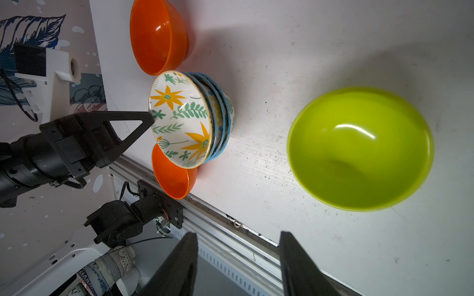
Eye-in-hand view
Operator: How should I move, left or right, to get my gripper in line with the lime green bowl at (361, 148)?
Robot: right
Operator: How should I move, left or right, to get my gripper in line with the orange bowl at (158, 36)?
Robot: left
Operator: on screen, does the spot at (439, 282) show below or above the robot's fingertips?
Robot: below
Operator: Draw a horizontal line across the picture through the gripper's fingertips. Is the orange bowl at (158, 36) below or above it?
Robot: above
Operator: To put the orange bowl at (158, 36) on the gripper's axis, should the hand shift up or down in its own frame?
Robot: up
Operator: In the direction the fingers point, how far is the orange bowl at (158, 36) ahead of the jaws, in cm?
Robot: 28.5
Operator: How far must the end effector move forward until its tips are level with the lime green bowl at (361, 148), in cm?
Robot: 10.4
